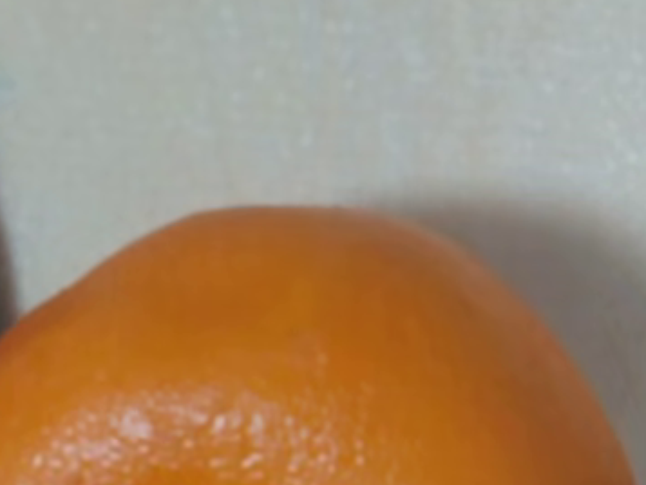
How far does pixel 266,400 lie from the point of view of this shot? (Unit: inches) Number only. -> 3.1
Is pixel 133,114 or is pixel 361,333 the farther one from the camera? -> pixel 133,114
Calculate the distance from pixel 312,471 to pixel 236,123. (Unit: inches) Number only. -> 3.1
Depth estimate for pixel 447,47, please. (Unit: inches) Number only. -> 5.9
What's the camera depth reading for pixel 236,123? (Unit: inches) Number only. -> 5.9
